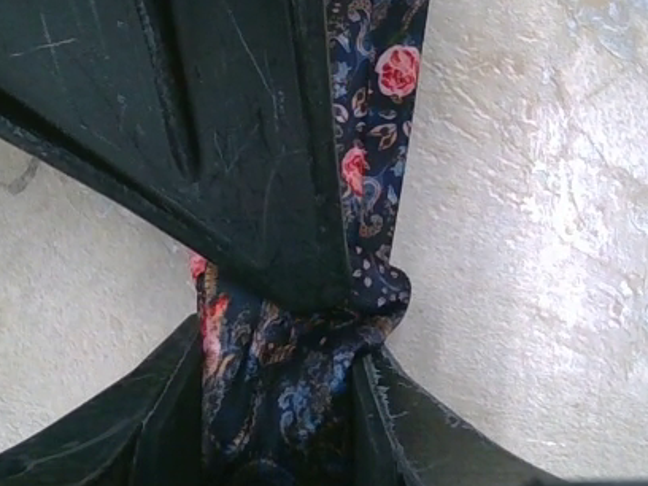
For the point at 118,467 and the point at 167,124, which is farther from the camera? Answer in a sentence. Answer: The point at 167,124, it's more distant.
For the point at 199,115 and the point at 564,469, which is farther from the camera? Answer in a sentence. Answer: The point at 564,469, it's more distant.
For the point at 262,383 and the point at 113,170, which is farther from the camera? Answer in a sentence. Answer: The point at 262,383, it's more distant.
Could you tell me how far apart the point at 262,383 and the point at 199,115 really are (centimetres)? Tell me briefly. Answer: Somewhere around 5.2 cm.
Quick one: depth of the point at 378,254 (centimetres)? Tell me briefly. Answer: About 14.3 cm from the camera.
In the actual world, the point at 378,254 is how far from the point at 113,170 (centimetres)? Answer in a sentence. Answer: It comes to 6.0 cm.
